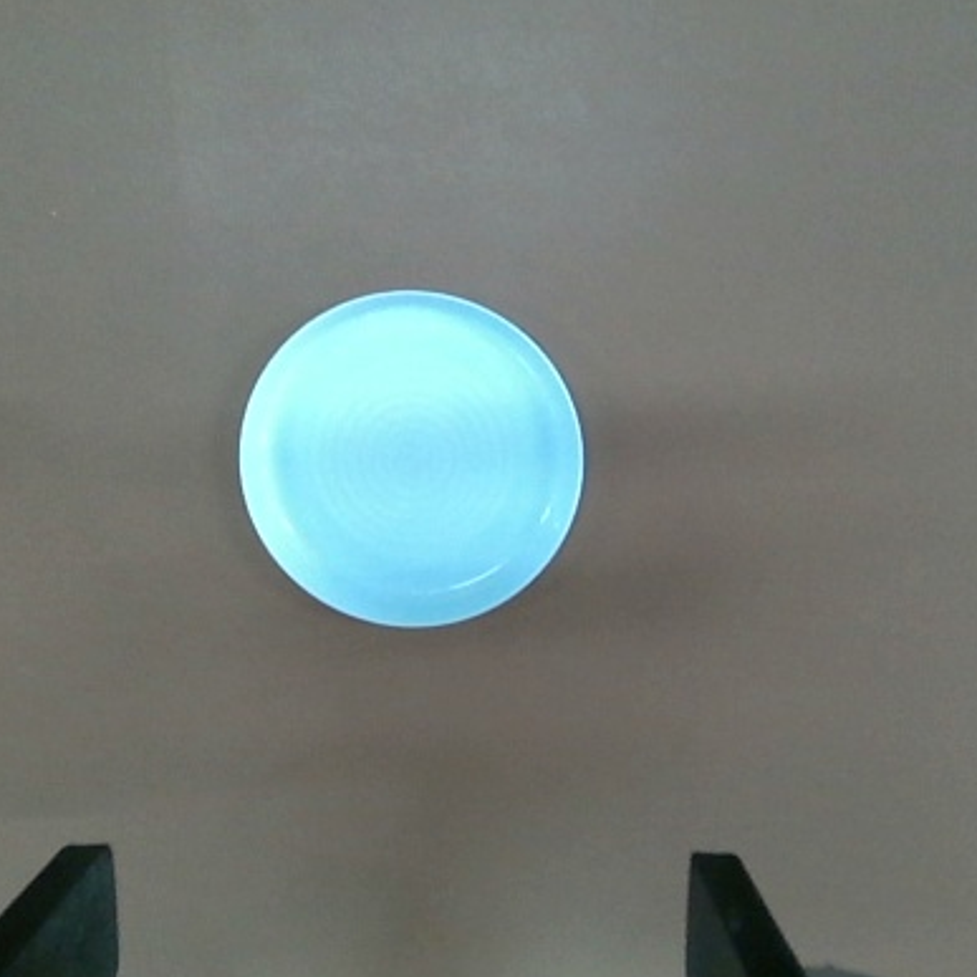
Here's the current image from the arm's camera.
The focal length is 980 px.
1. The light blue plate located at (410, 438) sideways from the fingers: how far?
Left 2 centimetres.
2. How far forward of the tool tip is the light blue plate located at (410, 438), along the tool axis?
~38 centimetres.
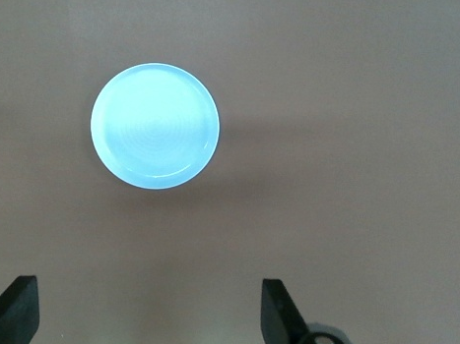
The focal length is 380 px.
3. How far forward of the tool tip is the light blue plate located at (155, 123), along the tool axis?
~41 centimetres.
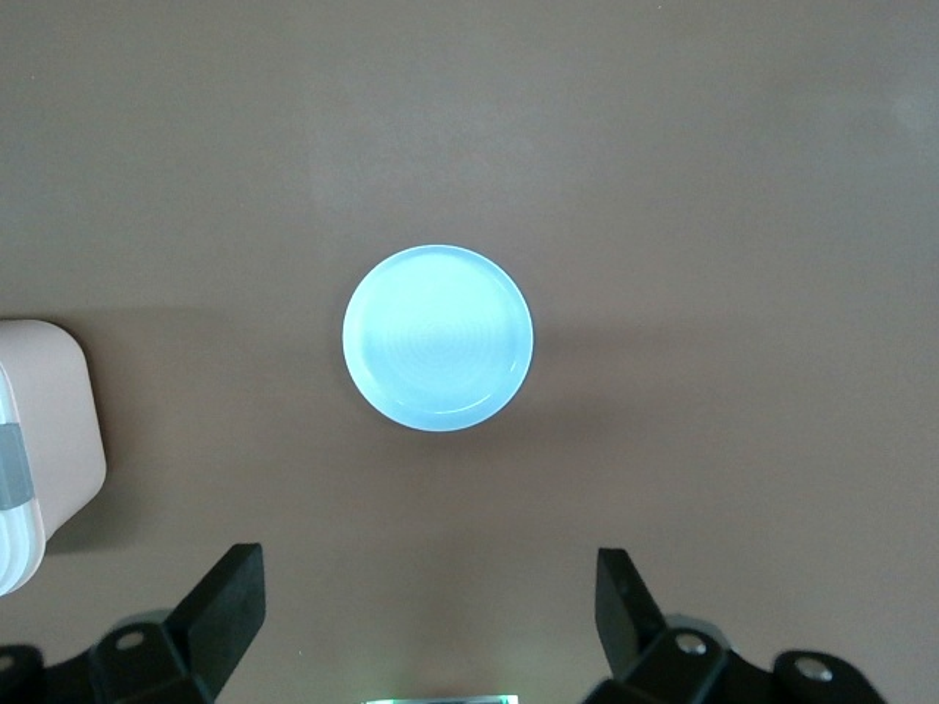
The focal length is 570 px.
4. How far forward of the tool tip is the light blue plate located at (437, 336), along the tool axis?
~41 centimetres.
